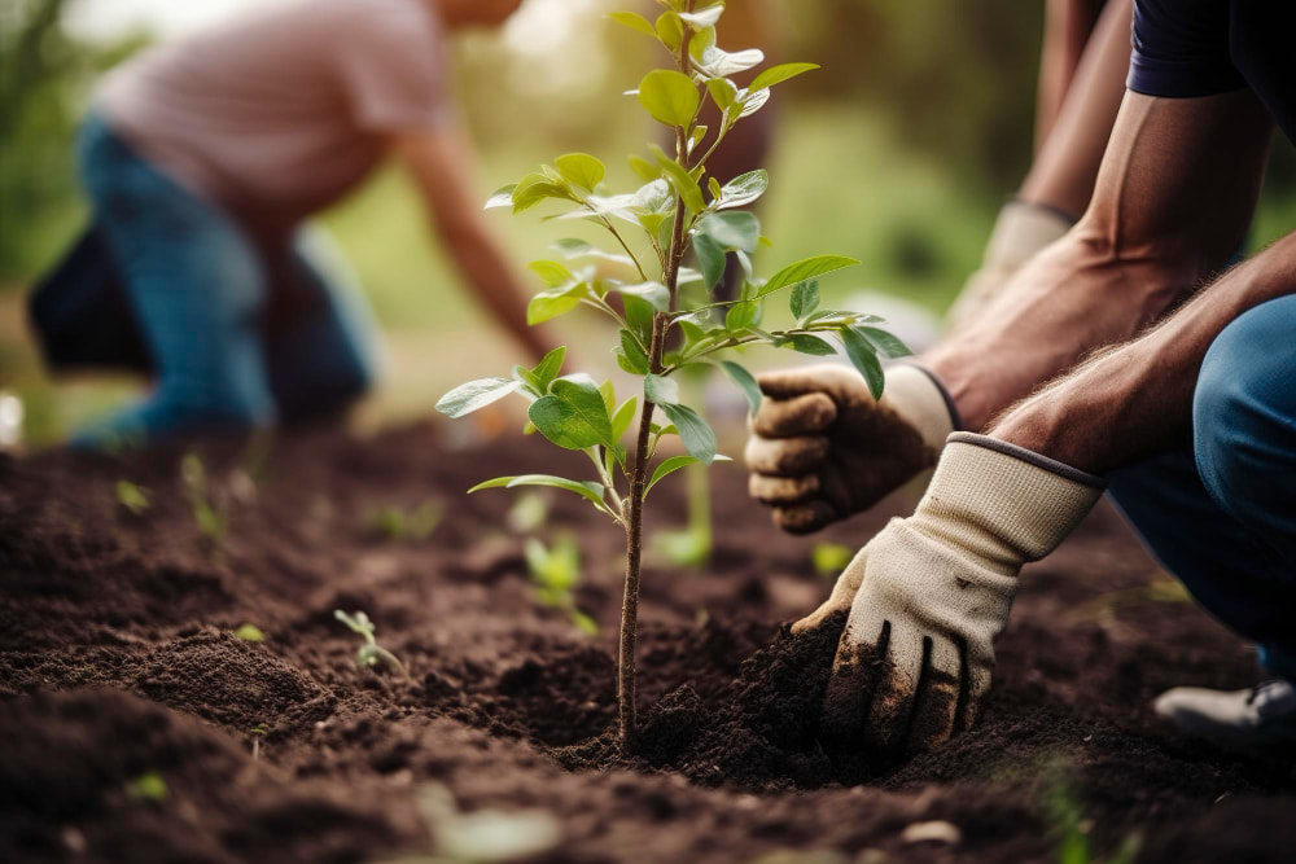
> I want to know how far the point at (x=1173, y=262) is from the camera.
0.975 m
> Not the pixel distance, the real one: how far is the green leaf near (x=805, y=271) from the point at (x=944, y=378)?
0.276 m
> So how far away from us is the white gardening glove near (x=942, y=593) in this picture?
0.837 m
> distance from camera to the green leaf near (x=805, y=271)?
0.793 m
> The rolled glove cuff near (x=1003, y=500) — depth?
0.831 m
